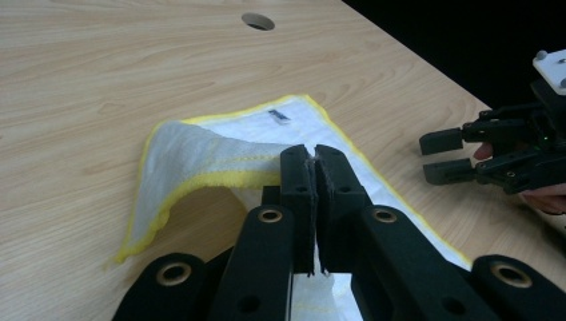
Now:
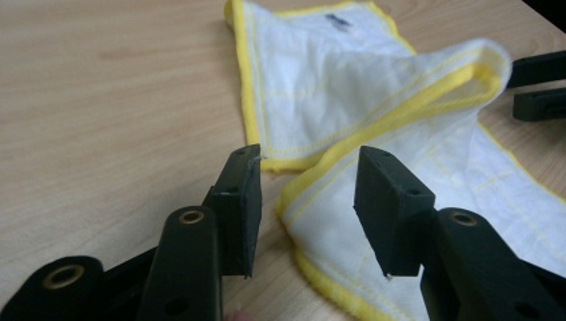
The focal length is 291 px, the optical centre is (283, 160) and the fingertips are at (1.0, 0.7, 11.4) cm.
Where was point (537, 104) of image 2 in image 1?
[439, 173]
